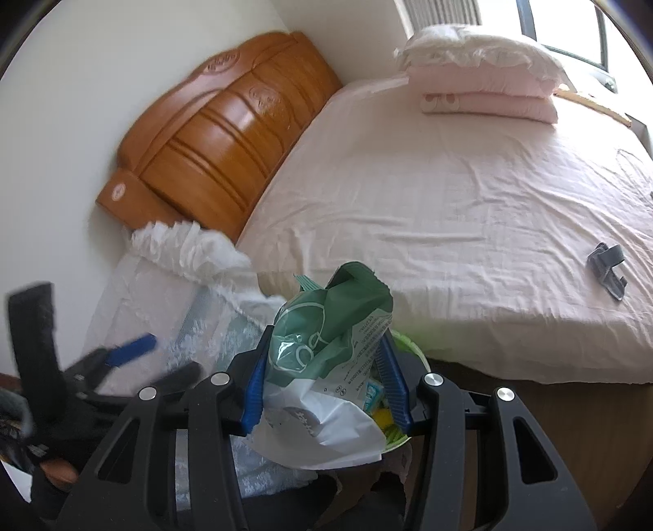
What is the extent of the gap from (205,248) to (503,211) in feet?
2.25

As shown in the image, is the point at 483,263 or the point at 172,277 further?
the point at 483,263

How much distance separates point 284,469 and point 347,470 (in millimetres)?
383

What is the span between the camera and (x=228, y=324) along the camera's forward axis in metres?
0.38

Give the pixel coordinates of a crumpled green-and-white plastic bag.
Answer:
[327, 355]

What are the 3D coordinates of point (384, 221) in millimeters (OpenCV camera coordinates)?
(158, -129, 662)

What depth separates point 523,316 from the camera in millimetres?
388

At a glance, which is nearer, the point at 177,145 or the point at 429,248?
the point at 429,248

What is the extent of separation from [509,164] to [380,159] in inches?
17.57

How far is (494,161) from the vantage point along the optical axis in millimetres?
615

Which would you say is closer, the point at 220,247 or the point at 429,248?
the point at 220,247

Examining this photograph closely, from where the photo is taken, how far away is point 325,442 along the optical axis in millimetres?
76

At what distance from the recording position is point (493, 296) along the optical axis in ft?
1.44

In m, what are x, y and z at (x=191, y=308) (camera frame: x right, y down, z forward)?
(-0.205, 0.060, 0.342)

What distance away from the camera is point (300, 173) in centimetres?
93.0

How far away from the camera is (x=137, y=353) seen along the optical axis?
0.603 ft

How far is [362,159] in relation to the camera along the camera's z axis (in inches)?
32.94

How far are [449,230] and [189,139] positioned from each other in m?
0.86
